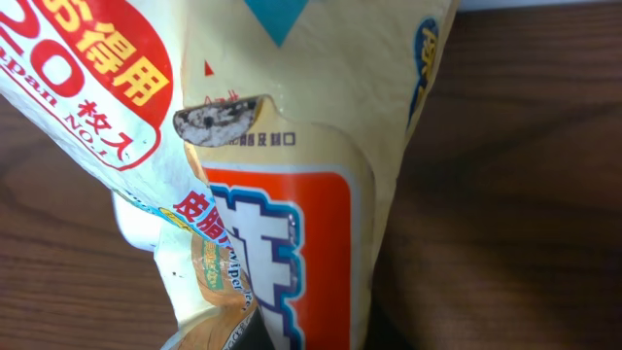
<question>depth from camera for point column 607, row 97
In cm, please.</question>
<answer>17.7</answer>
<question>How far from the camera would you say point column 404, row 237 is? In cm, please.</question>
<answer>17.9</answer>
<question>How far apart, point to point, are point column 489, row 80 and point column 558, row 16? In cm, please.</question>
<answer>5.8</answer>
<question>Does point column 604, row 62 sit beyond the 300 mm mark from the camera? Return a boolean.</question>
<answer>false</answer>
